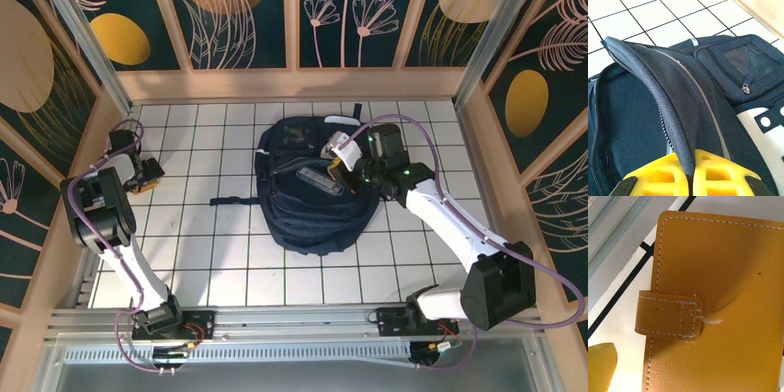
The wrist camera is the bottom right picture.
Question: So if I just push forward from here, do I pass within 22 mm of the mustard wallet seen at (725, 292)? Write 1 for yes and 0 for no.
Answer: 0

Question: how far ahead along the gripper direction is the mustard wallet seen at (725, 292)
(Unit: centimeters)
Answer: About 0.7 cm along the axis.

